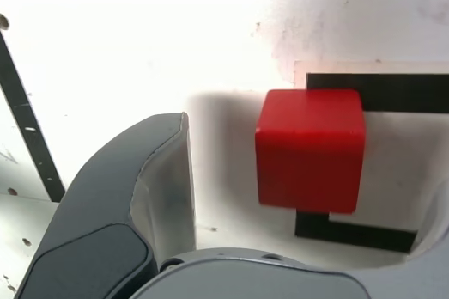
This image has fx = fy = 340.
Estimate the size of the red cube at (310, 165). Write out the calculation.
True size ≈ 5.4 cm
Opposite edges: (310, 90), (310, 210)
Size in pixels = 210 − 90 = 120 px
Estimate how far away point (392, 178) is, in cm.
16.7
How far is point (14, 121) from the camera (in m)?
0.235
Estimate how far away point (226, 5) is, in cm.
14.8
